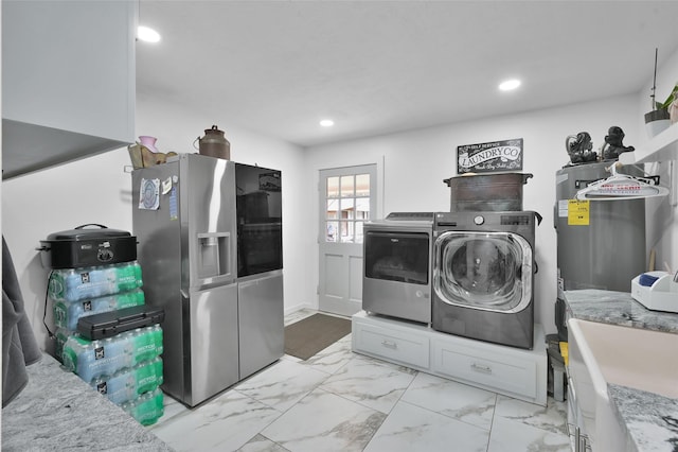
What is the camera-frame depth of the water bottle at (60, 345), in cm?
189.7
